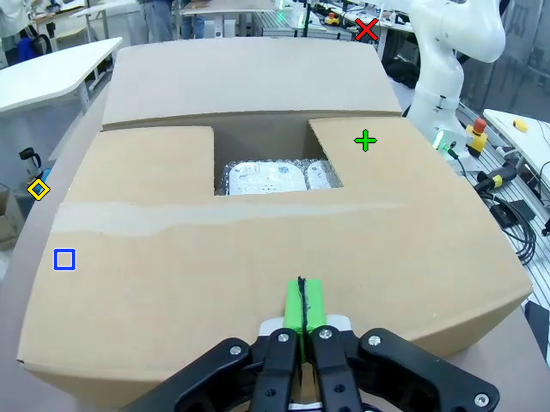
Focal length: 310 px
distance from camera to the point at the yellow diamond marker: 104.3cm
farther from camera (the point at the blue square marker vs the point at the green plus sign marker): the point at the green plus sign marker
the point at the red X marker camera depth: 182.0cm
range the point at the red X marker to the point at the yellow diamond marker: 214.1cm
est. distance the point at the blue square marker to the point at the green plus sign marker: 27.7cm
